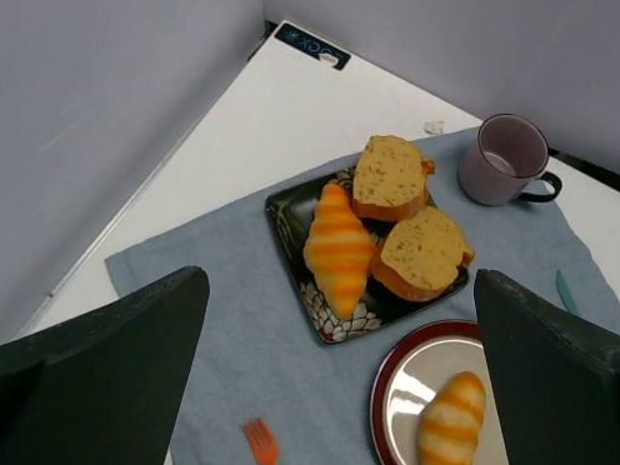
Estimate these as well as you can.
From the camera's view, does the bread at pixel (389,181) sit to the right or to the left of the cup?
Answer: Left.
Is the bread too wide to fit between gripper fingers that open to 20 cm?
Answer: No.
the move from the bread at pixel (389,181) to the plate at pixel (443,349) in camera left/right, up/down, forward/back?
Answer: 6.0 cm right / 18.8 cm down / 1.1 cm back.
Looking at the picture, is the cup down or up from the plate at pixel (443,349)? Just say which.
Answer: Up.
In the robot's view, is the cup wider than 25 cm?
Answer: No.
